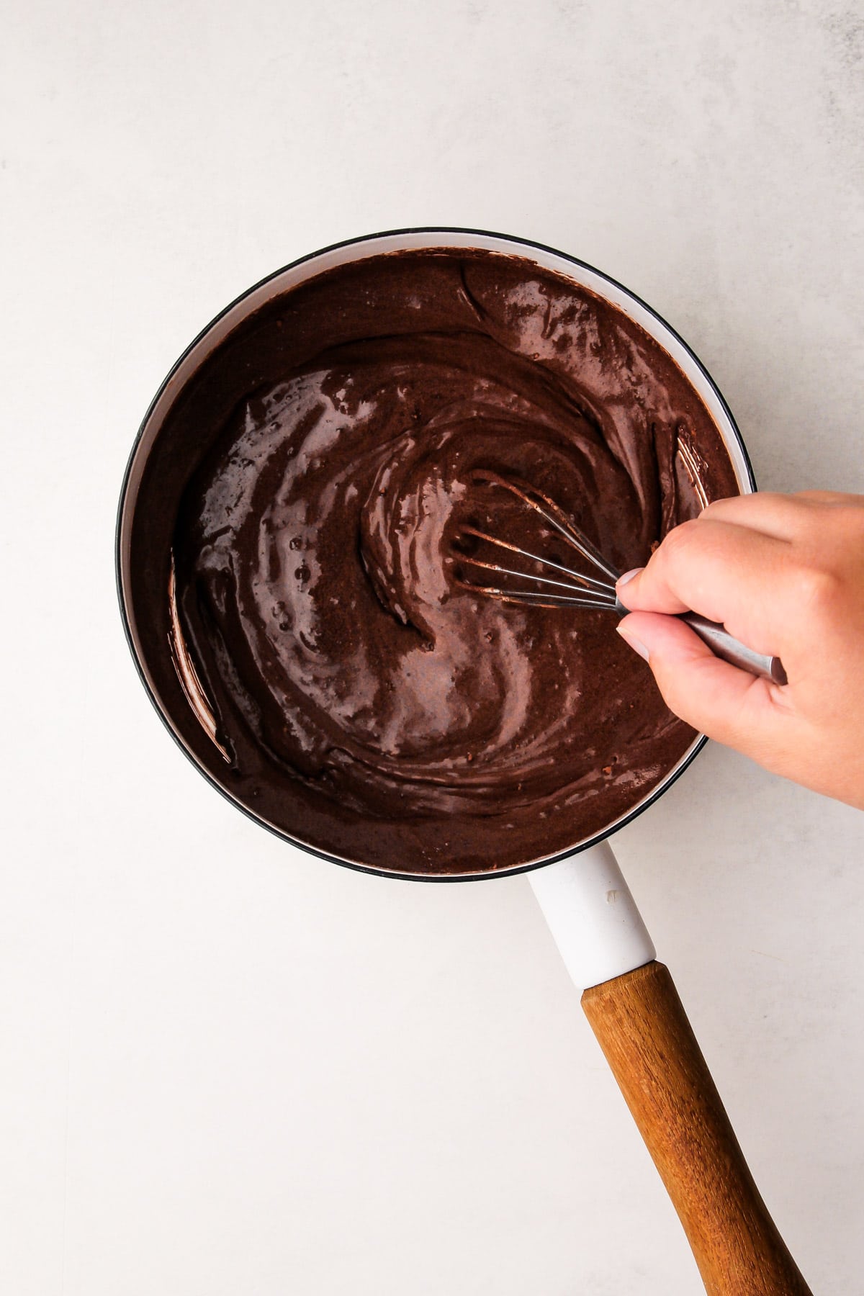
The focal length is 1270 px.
How much extra depth does the metal whisk seen at 586,583 have over the whisk handle seen at 734,648?
approximately 3.7 in
What's the range from the camera to the spot at pixel 407,958?
approximately 16.6 in
What depth does the camera see the spot at pixel 228,237 at?
approximately 16.4 in
Check whether the distance from the camera to the spot at pixel 307,993 is below 30 in. True or false?
true
Distance from camera to the spot at pixel 500,1022: does it exceed 10 in? True or false?
true
Between the whisk handle seen at 734,648 and the metal whisk seen at 586,583, how far is it?
approximately 3.9 in
Between the spot at pixel 307,993 and the spot at pixel 407,958, what's the distance?
approximately 1.4 in
